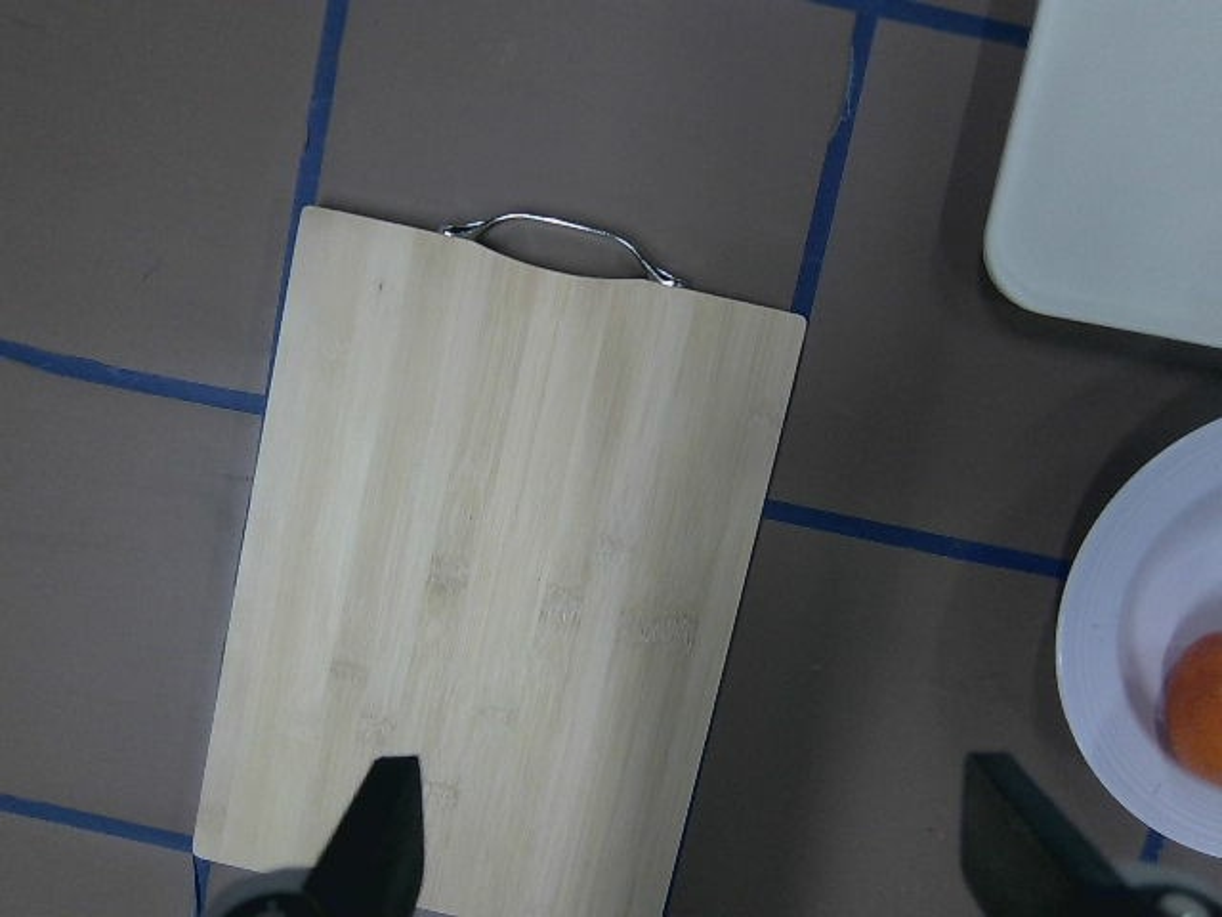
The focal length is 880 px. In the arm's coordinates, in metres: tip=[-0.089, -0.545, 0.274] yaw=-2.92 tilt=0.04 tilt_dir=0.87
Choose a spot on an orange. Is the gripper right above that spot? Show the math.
Orange: pixel (1194, 686)
Going straight down, the gripper lands at: (658, 512)
Gap right in the picture ~ 0.255 m
Gap up in the picture ~ -0.085 m
Picture right, in the arm's axes = (cos(yaw), sin(yaw)) = (cos(-2.92), sin(-2.92)) = (-0.976, -0.220)
Picture up, in the arm's axes = (-sin(yaw), cos(yaw)) = (0.220, -0.976)
Move = gap right * picture right + gap up * picture up = 0.255 * (-0.976, -0.220) + (-0.085) * (0.220, -0.976) = (-0.268, 0.027) m
Goal = tip + move = (-0.089, -0.545) + (-0.268, 0.027) = (-0.357, -0.518) m
Distance to move = sqrt((-0.268)**2 + 0.027**2) = 0.269 m
Lined up (within 0.02 m)? 0.269 >= 0.02, so no
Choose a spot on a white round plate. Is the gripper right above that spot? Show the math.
White round plate: pixel (1142, 591)
Going straight down, the gripper lands at: (658, 512)
Gap right in the picture ~ 0.231 m
Gap up in the picture ~ -0.040 m
Picture right, in the arm's axes = (cos(yaw), sin(yaw)) = (cos(-2.92), sin(-2.92)) = (-0.976, -0.220)
Picture up, in the arm's axes = (-sin(yaw), cos(yaw)) = (0.220, -0.976)
Move = gap right * picture right + gap up * picture up = 0.231 * (-0.976, -0.220) + (-0.040) * (0.220, -0.976) = (-0.234, -0.012) m
Goal = tip + move = (-0.089, -0.545) + (-0.234, -0.012) = (-0.323, -0.557) m
Distance to move = sqrt((-0.234)**2 + (-0.012)**2) = 0.234 m
Lined up (within 0.02 m)? 0.234 >= 0.02, so no
